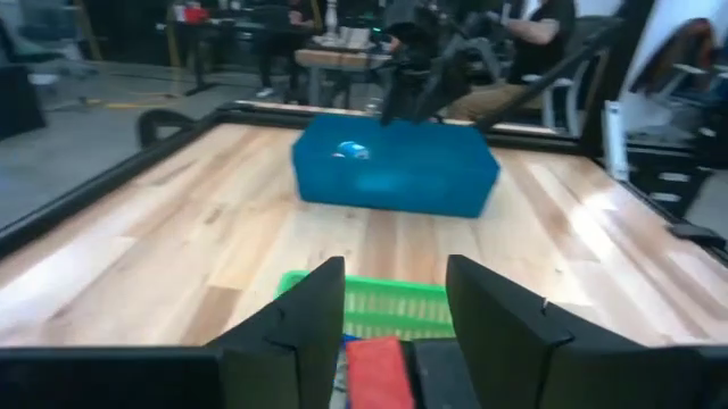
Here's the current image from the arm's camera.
- What's the depth to the green tray at [387, 300] in centimetres?
- 26.5 centimetres
